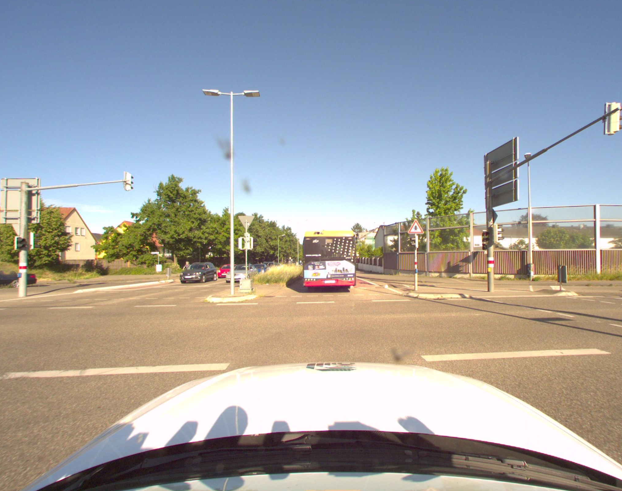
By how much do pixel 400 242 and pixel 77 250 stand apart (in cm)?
5555

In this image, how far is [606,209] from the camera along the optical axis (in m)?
19.6

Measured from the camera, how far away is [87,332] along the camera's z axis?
714 centimetres

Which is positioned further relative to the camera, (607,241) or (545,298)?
(607,241)

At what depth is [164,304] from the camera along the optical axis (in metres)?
11.8

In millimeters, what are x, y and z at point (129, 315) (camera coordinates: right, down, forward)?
(-5551, 2148, 9455)

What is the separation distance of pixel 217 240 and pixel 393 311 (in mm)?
47498

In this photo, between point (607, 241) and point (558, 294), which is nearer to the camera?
point (558, 294)

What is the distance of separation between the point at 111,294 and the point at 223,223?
36233 mm

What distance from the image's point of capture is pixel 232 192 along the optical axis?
1298 centimetres

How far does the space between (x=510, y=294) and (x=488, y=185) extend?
5135mm

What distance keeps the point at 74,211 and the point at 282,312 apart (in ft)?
197

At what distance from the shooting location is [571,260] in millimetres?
19832

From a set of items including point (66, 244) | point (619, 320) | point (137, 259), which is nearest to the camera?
point (619, 320)

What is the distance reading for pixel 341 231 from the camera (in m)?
14.0

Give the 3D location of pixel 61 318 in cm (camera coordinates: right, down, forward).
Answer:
(-738, 216, 926)

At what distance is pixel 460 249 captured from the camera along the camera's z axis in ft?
79.5

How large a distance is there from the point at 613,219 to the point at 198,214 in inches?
1677

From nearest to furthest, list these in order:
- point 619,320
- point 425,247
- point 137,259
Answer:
point 619,320, point 425,247, point 137,259

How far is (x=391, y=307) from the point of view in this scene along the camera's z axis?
967 centimetres

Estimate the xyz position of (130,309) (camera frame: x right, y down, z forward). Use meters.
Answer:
(-6.25, 2.23, 10.74)

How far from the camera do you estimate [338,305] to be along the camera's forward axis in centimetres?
1038
